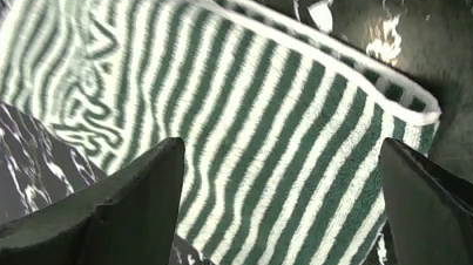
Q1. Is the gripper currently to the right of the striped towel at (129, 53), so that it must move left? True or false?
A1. true

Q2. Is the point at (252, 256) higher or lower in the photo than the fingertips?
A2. The point at (252, 256) is lower in the photo.

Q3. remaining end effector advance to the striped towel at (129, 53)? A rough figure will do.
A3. 0.15 m ahead.

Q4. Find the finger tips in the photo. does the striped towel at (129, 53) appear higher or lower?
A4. In the photo, the striped towel at (129, 53) appears higher than the finger tips.

